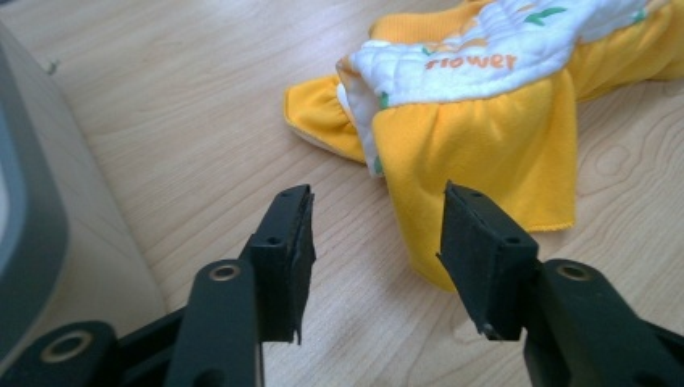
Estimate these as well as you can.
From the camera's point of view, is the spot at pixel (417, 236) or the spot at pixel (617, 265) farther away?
The spot at pixel (617, 265).
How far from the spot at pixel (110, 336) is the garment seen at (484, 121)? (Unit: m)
Around 0.124 metres.
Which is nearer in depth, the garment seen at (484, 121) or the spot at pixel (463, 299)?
The spot at pixel (463, 299).
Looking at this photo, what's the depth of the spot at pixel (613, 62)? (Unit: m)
Around 0.167 metres.
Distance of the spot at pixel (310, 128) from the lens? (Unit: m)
Around 0.195 metres.
